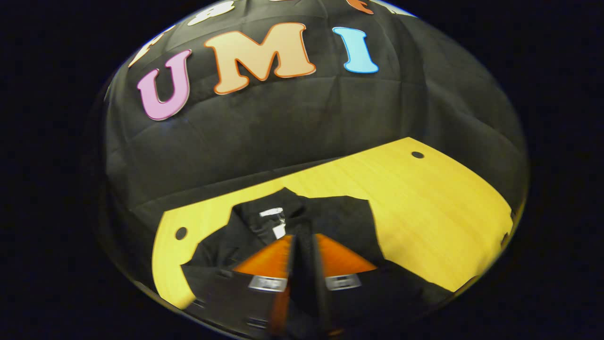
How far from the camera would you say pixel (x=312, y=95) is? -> 43.9 cm
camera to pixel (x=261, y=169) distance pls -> 54.6 cm
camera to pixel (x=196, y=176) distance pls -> 47.1 cm
